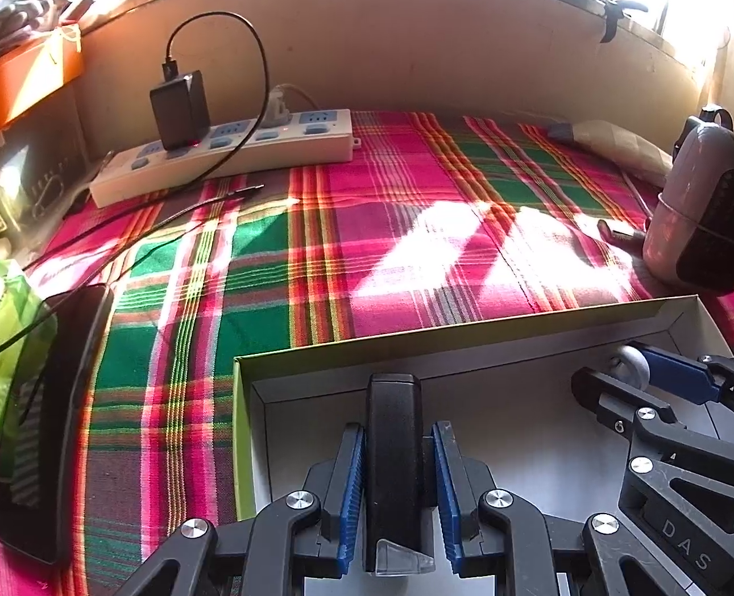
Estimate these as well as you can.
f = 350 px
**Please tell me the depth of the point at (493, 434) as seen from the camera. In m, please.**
Its depth is about 0.126 m.

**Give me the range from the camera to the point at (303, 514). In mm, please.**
It's 68 mm away.

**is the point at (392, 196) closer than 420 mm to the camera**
Yes

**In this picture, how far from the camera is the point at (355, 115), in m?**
About 0.354 m from the camera.

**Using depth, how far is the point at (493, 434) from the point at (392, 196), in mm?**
It's about 174 mm.

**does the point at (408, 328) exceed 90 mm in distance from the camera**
Yes

